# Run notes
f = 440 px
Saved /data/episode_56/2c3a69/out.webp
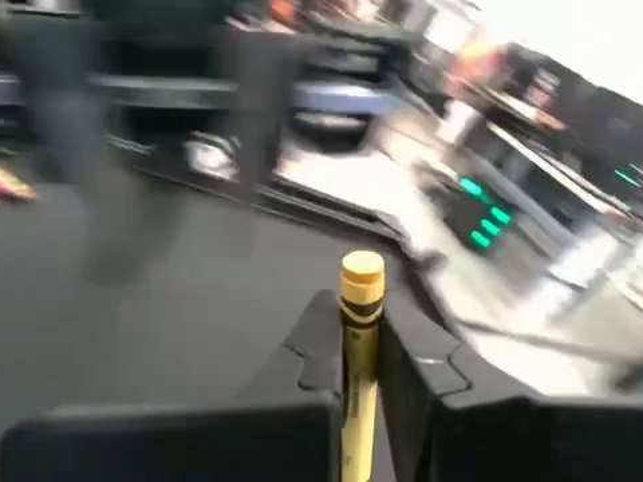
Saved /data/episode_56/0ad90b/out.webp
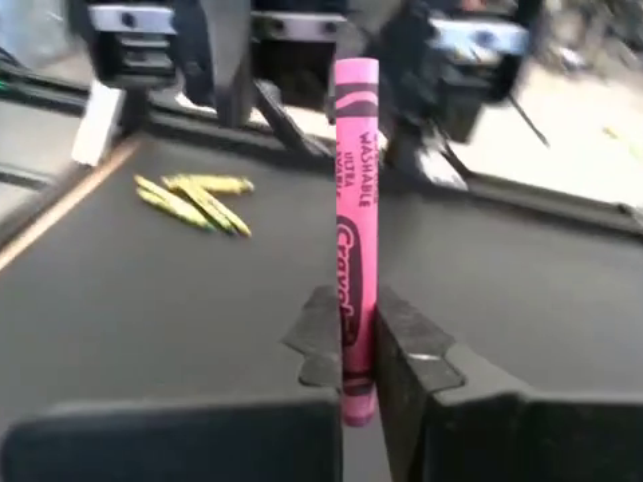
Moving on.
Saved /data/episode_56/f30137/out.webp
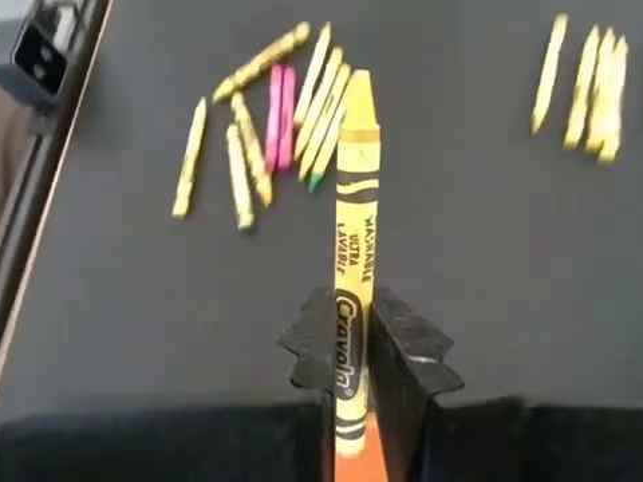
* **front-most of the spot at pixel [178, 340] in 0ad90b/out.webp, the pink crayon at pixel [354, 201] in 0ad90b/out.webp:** The pink crayon at pixel [354, 201] in 0ad90b/out.webp
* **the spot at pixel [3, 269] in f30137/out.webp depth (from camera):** 11.6 inches
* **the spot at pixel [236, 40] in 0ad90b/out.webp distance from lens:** 5.3 inches
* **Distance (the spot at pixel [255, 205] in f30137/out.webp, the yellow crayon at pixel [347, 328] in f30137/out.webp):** 8.3 inches
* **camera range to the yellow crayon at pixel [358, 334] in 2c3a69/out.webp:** 3.7 inches
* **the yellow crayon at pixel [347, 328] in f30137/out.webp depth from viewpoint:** 3.9 inches
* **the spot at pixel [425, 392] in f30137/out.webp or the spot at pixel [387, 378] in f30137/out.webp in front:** The spot at pixel [425, 392] in f30137/out.webp
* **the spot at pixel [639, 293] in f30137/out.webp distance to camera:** 10.0 inches
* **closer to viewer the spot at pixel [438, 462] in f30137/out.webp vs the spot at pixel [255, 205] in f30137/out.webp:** The spot at pixel [438, 462] in f30137/out.webp
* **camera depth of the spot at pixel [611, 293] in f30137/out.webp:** 10.0 inches
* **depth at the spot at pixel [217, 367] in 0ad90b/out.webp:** 12.4 inches
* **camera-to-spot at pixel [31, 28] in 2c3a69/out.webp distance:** 4.5 inches
